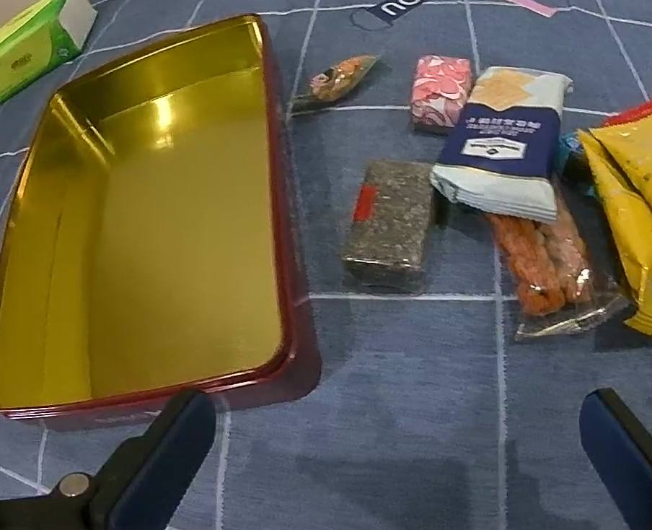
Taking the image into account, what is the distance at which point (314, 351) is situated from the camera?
0.636 feet

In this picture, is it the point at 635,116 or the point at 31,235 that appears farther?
the point at 31,235

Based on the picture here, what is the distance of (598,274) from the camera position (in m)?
0.17

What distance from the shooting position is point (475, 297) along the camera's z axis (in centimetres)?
20.1

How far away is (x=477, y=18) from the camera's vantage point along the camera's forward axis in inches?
11.44

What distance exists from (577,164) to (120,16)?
0.48 meters

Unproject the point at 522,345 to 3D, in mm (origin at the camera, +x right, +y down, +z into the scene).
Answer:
(89, 37, 185)

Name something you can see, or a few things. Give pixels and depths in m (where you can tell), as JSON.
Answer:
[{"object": "pale blue cracker pack", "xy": [501, 149], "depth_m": 0.192}, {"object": "dark speckled block", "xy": [389, 228], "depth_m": 0.196}, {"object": "pink wrapped block", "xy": [440, 92], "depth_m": 0.230}, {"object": "green tissue pack", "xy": [32, 48]}, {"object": "small candy packet", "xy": [335, 81], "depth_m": 0.258}, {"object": "blue checked cloth", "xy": [476, 409], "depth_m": 0.178}]

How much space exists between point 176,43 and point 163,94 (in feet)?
0.16

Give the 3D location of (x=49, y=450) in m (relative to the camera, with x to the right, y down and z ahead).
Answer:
(-0.166, 0.106, 0.206)

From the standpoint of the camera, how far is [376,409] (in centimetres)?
18.7

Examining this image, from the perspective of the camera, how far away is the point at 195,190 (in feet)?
0.86

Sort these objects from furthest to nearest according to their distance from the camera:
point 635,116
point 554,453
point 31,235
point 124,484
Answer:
point 31,235 > point 635,116 > point 554,453 > point 124,484

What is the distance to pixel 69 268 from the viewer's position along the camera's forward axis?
0.839 ft

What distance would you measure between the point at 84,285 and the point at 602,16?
0.44 metres

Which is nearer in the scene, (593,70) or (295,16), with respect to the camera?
(593,70)

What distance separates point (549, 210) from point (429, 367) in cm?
8.7

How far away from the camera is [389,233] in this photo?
0.640 feet
